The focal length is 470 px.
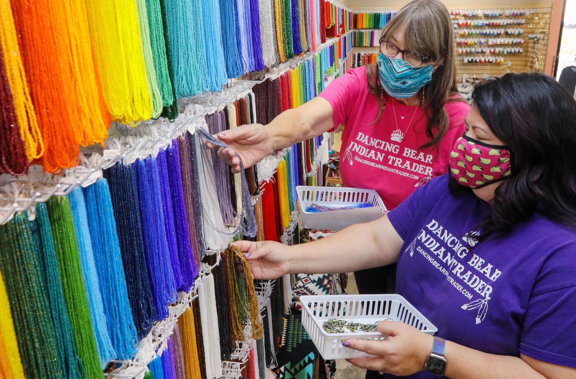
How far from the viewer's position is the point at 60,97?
0.71 m

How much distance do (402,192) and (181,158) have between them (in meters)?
1.16

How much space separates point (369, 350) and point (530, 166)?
0.60m

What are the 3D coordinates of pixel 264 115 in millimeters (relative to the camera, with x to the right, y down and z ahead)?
(-87, -288, 1851)

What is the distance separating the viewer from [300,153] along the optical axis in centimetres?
265

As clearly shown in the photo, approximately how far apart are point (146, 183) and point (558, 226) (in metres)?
0.92

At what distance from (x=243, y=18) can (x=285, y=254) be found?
76cm

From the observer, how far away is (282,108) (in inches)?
82.7

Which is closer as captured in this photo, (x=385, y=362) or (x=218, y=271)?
(x=385, y=362)

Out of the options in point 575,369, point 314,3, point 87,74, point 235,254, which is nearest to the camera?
point 87,74

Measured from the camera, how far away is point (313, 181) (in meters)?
3.34

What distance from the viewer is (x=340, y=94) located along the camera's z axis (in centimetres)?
198

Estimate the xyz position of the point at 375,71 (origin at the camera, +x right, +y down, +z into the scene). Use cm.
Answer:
(37, -49, 195)

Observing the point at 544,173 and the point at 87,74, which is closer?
the point at 87,74

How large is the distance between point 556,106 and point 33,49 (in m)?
1.06

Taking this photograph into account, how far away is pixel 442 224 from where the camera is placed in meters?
1.34

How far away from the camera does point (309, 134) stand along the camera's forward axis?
187 cm

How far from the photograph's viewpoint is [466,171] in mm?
1213

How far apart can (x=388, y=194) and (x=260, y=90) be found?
2.32 ft

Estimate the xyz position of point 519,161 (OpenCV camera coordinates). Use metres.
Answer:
(0.57, -0.07, 1.12)

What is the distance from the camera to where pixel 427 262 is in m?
1.33

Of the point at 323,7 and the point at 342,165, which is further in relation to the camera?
the point at 323,7

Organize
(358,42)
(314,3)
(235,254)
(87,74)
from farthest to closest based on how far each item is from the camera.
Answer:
1. (358,42)
2. (314,3)
3. (235,254)
4. (87,74)
